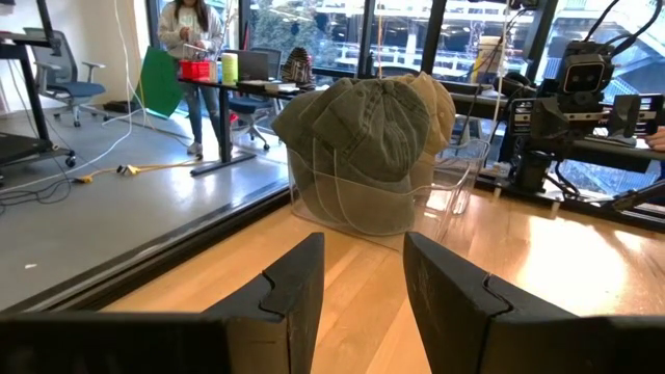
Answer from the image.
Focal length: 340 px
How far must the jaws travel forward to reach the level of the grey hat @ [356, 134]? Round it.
35 cm
